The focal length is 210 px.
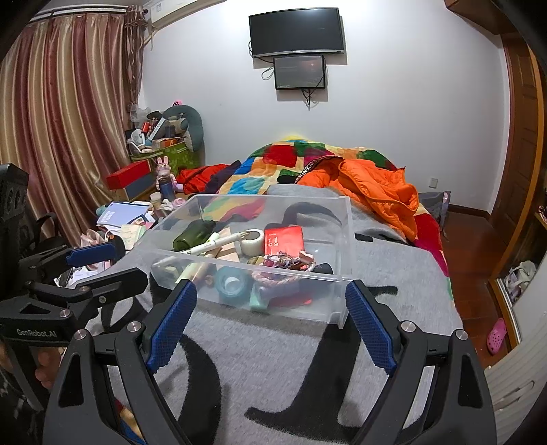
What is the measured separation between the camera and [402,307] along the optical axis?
0.196m

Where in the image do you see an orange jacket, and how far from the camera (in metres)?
(376, 191), 0.480 metres

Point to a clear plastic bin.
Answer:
(345, 246)

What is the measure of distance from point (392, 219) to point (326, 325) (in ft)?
1.177

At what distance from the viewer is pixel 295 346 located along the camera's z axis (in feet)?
0.600

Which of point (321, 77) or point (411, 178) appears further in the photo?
point (411, 178)

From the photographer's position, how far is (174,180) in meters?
1.241

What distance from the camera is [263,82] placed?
1.473 meters

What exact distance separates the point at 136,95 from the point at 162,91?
1.027ft

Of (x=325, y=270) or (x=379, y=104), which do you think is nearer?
(x=325, y=270)

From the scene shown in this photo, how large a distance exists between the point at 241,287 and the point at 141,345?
14.3 centimetres

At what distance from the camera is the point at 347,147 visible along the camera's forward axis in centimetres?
160.8

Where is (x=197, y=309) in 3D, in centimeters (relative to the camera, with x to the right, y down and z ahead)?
(-8.6, 9.8, 22.9)

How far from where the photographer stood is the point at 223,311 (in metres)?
0.226

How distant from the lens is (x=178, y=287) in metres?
0.100

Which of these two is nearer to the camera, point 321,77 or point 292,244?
point 292,244

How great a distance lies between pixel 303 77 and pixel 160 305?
173.0cm

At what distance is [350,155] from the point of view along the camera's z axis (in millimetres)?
916

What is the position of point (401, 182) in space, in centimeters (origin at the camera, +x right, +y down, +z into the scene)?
(42.4, -14.2, 57.1)
